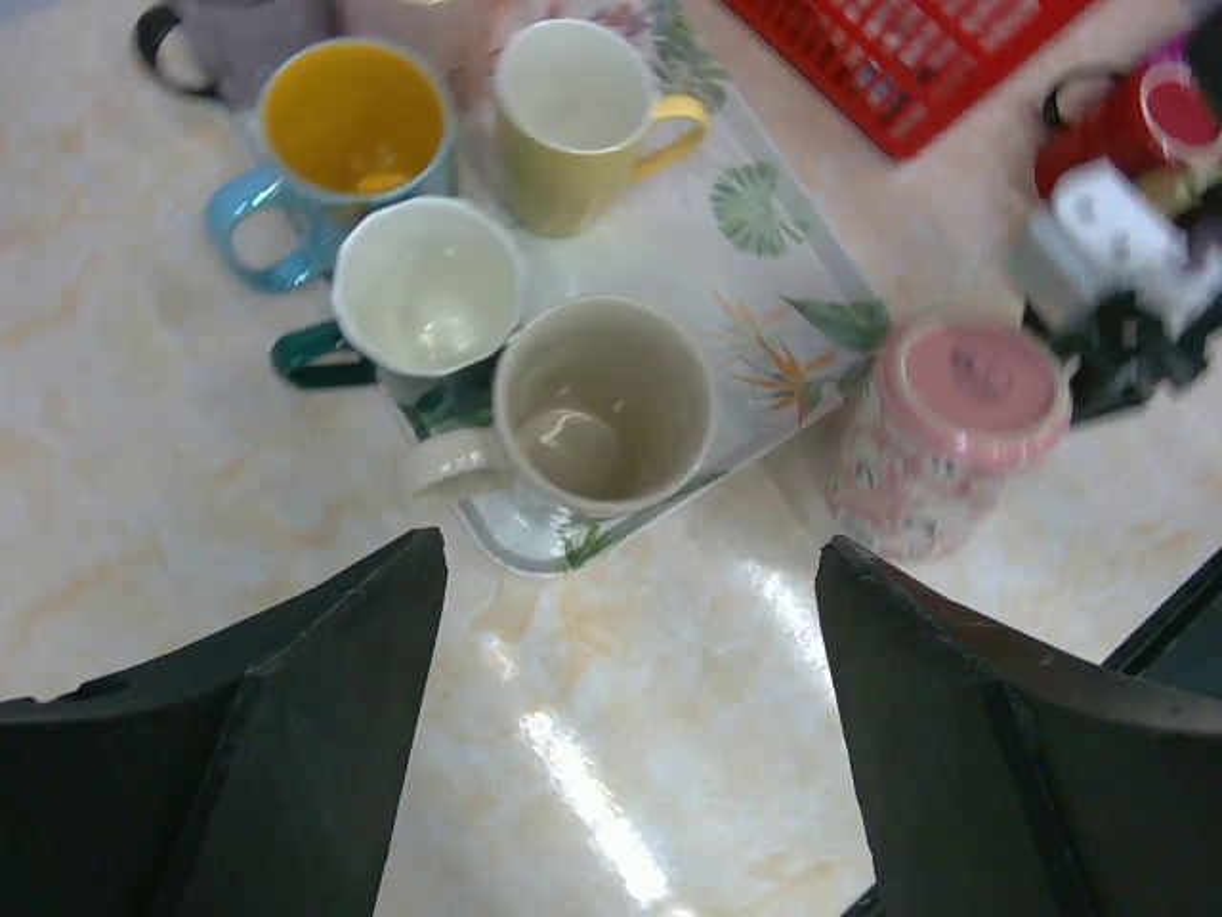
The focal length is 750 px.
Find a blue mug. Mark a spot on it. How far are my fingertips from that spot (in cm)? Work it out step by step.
Where the fingertips would meet: at (625, 555), depth ~ 14.9 cm
Blue mug: at (358, 123), depth ~ 37.3 cm
Forward = object depth - fingertip depth = 37.3 - 14.9 = 22.4 cm
Right of the fingertips ~ -13.3 cm
Down from the fingertips ~ -18.8 cm
Distance = sqrt(forward**2 + right**2 + down**2) = sqrt(22.4**2 + (-13.3)**2 + (-18.8)**2) = 32.1 cm
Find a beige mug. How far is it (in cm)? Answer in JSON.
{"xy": [604, 402], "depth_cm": 40.7}
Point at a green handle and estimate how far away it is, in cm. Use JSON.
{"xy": [298, 352], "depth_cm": 32.7}
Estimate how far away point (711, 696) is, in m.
0.427
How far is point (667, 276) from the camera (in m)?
0.479
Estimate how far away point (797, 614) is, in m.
0.450
